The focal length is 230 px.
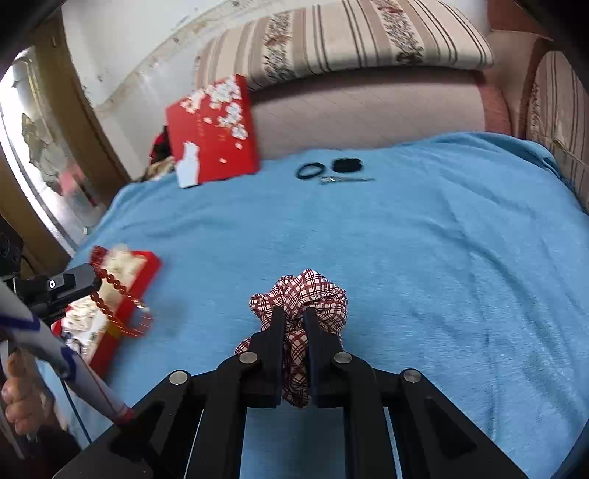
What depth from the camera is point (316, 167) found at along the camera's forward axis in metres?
0.384

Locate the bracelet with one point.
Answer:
[117,291]

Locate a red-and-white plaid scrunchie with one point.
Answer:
(305, 291)

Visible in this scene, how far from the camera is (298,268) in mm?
239

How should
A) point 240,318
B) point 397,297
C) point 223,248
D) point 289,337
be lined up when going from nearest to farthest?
point 289,337
point 397,297
point 240,318
point 223,248

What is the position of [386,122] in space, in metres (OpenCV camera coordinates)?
(0.203, -0.282, 0.394)

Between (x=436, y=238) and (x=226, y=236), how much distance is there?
0.271 metres

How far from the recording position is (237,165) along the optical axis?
0.458 metres

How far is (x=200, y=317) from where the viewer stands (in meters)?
0.230

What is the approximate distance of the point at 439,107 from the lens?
0.327 meters

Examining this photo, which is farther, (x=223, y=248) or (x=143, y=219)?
(x=143, y=219)

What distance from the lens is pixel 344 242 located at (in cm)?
24.7

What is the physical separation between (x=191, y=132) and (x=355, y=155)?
381 mm

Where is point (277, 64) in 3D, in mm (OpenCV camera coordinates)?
(-28, -394, 348)

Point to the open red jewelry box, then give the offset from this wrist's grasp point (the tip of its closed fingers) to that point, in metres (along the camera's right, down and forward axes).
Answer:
(146, 273), offset (-0.224, -0.007, 0.168)

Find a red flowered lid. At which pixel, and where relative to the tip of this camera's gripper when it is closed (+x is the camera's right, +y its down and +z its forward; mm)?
(216, 128), offset (-166, -313, 298)

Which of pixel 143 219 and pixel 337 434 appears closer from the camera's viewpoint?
pixel 337 434

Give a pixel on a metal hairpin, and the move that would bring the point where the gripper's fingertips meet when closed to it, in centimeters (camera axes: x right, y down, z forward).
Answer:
(346, 179), offset (8.4, -15.2, 20.0)

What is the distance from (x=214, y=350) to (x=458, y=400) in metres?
0.217

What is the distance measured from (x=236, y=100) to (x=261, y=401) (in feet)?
1.639

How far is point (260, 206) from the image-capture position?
13.64 inches

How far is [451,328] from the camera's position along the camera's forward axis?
0.145m
